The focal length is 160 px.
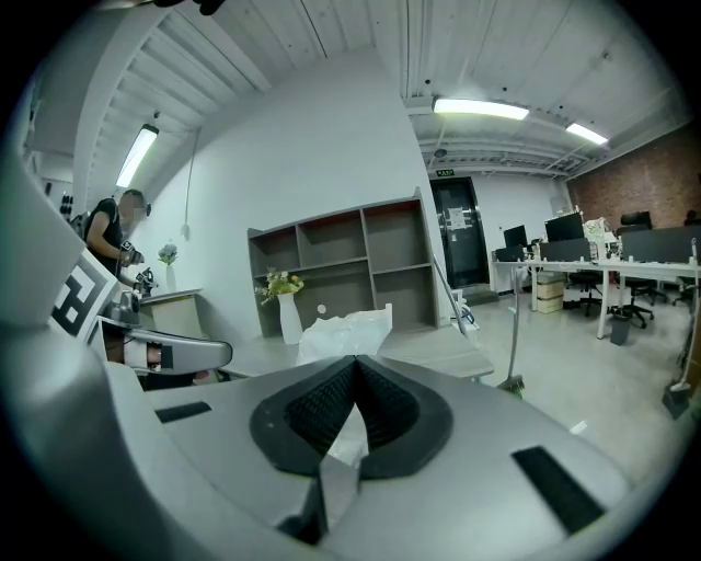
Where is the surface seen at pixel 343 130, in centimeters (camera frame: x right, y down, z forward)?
(-6.3, -86.3, 80.1)

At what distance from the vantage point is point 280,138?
884 mm

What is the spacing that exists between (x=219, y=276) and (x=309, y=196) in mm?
903

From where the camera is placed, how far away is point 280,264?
90.7cm

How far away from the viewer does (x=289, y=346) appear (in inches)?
27.10

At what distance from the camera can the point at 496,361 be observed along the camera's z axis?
119.7 centimetres

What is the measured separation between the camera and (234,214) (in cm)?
98.1

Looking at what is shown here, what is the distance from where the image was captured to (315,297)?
884 mm

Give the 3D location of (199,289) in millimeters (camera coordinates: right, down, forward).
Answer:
(-1323, 123, 1116)

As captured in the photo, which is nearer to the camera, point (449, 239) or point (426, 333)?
point (426, 333)

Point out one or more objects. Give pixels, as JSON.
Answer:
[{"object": "wad", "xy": [343, 329]}]

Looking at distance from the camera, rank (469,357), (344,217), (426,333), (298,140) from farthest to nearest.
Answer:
(298,140) → (344,217) → (426,333) → (469,357)

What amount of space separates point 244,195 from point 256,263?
537 mm

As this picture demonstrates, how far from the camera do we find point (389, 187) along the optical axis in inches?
30.43

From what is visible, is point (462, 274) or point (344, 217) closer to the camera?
point (344, 217)

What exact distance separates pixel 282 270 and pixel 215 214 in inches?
32.38

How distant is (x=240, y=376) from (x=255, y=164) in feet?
4.128

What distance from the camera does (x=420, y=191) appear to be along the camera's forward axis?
25.00 inches
